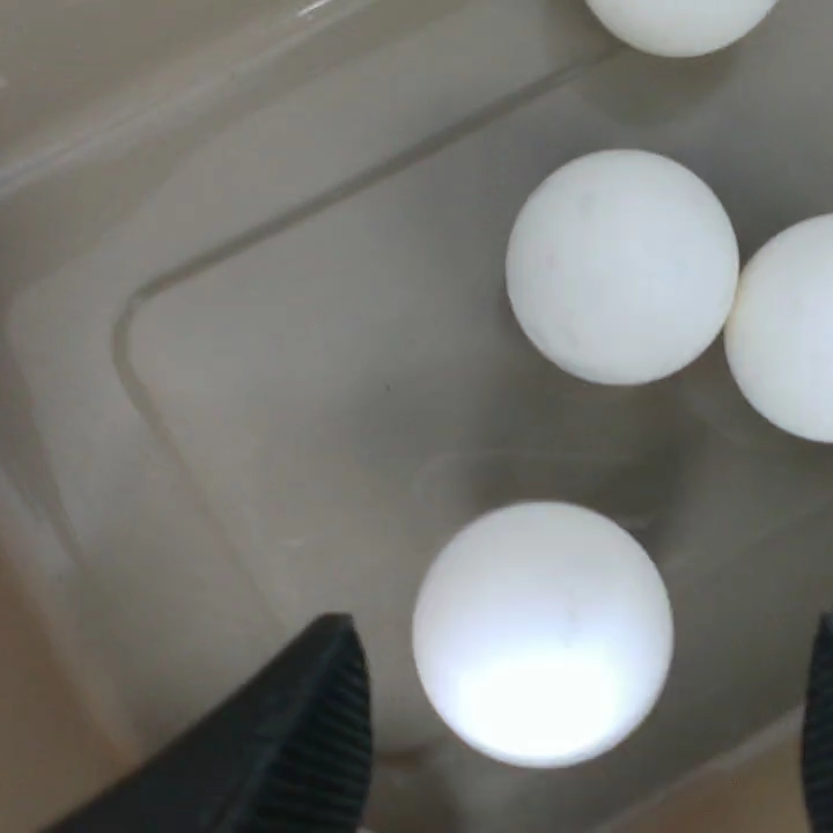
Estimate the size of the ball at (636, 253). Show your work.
Real size ≈ 3.9 cm
Edges: (540, 350), (706, 184)
Size in the image = sqrt((706 - 540)^2 + (350 - 184)^2) = 235 px
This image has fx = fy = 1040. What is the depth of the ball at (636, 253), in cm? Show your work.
Distance = focal length * real size / size in the image = 1040 * 3.9 / 235 = 17.3 cm
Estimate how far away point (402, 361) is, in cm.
20.1
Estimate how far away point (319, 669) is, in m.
0.099
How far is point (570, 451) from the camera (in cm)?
20.3
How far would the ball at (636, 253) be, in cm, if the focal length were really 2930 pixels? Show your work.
Distance = focal length * real size / size in the image = 2930 * 3.9 / 235 = 48.6 cm
